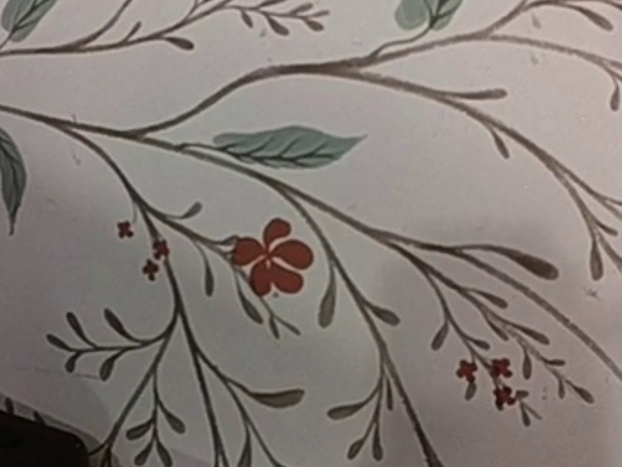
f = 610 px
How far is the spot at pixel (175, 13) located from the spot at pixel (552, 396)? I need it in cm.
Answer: Roughly 10.8cm.
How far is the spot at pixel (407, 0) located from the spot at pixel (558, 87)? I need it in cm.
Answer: Roughly 3.2cm.
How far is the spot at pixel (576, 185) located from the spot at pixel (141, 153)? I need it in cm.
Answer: Roughly 8.7cm.
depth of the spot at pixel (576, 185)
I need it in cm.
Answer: Roughly 10.2cm.
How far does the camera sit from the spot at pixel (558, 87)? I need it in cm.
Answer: Roughly 10.3cm.
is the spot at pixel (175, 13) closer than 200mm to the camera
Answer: Yep.
